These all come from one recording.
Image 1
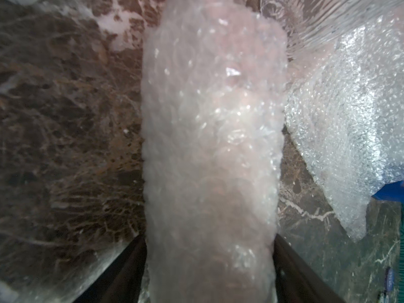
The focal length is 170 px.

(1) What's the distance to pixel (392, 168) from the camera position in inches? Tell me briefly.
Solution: Somewhere near 10.5 in.
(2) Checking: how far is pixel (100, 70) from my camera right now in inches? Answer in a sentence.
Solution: The depth is 3.9 in.
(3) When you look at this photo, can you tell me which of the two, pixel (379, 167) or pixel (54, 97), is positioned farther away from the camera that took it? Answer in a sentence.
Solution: Pixel (379, 167) is deeper.
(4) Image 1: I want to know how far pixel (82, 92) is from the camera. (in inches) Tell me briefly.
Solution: About 3.7 in from the camera.
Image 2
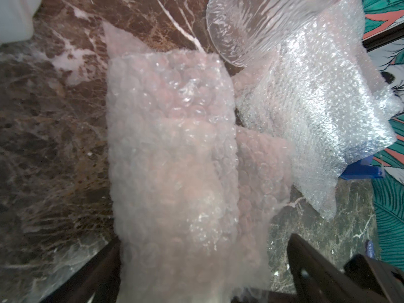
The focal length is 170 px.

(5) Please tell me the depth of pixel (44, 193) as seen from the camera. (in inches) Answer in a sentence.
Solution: Its depth is about 4.1 in.
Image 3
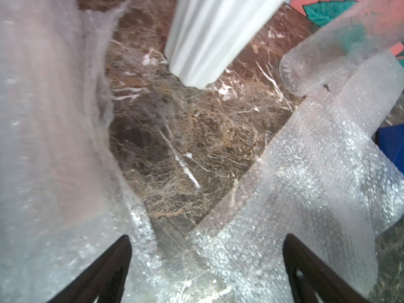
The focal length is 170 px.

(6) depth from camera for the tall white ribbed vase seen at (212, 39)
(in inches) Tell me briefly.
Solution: Maybe 6.1 in.
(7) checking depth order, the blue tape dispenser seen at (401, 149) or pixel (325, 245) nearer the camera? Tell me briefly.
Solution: Pixel (325, 245), it seems.
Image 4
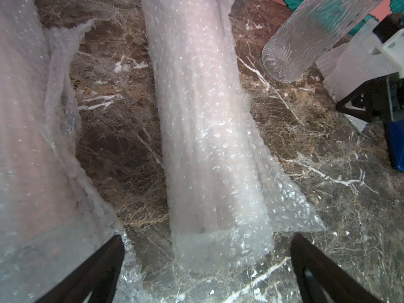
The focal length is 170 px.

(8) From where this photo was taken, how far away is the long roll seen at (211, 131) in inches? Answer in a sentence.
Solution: It's 5.7 in away.
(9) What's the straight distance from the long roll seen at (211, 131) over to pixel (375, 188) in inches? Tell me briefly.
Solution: Close to 14.8 in.
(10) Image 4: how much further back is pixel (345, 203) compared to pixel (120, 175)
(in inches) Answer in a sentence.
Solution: My estimate is 3.7 in.
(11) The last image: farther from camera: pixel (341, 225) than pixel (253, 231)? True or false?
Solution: True.
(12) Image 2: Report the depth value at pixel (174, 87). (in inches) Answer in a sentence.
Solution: It's roughly 3.5 in from the lens.
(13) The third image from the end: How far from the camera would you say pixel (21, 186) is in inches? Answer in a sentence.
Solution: The depth is 3.9 in.
